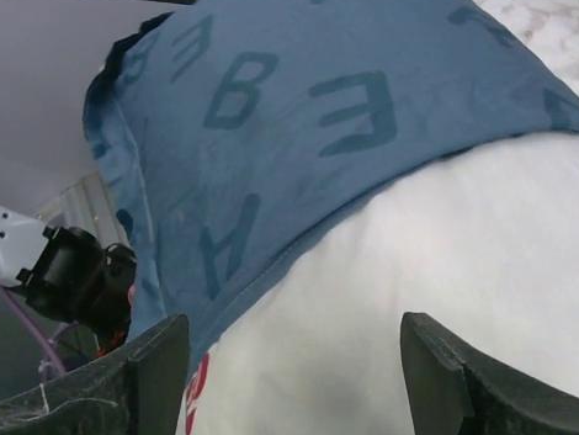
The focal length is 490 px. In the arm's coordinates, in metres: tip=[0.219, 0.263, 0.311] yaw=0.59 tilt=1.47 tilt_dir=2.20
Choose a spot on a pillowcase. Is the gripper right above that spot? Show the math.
Pillowcase: at (292, 100)
Spot straight below the gripper: (339, 371)
Gap right in the image ≈ -0.016 m
Gap up in the image ≈ 0.150 m
Image right, in the arm's axes = (cos(yaw), sin(yaw)) = (cos(0.59), sin(0.59)) = (0.831, 0.556)
Image up, in the arm's axes = (-sin(yaw), cos(yaw)) = (-0.556, 0.831)
Move = gap right × image right + gap up × image up = -0.016 × (0.831, 0.556) + 0.150 × (-0.556, 0.831) = (-0.097, 0.116) m
New position = tip + move = (0.219, 0.263) + (-0.097, 0.116) = (0.122, 0.379) m
Length of the move = √((-0.097)² + 0.116²) = 0.151 m
Lined up (within 0.02 m)? 0.151 ≥ 0.02, so no
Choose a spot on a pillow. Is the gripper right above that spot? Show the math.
Pillow: at (476, 272)
Spot straight below the gripper: (339, 371)
Gap right in the image ≈ 0.057 m
Gap up in the image ≈ 0.033 m
Image right, in the arm's axes = (cos(yaw), sin(yaw)) = (cos(0.59), sin(0.59)) = (0.831, 0.556)
Image up, in the arm's axes = (-sin(yaw), cos(yaw)) = (-0.556, 0.831)
Move = gap right × image right + gap up × image up = 0.057 × (0.831, 0.556) + 0.033 × (-0.556, 0.831) = (0.029, 0.059) m
New position = tip + move = (0.219, 0.263) + (0.029, 0.059) = (0.248, 0.322) m
Length of the move = √(0.029² + 0.059²) = 0.066 m
Lined up (within 0.02 m)? 0.066 ≥ 0.02, so no
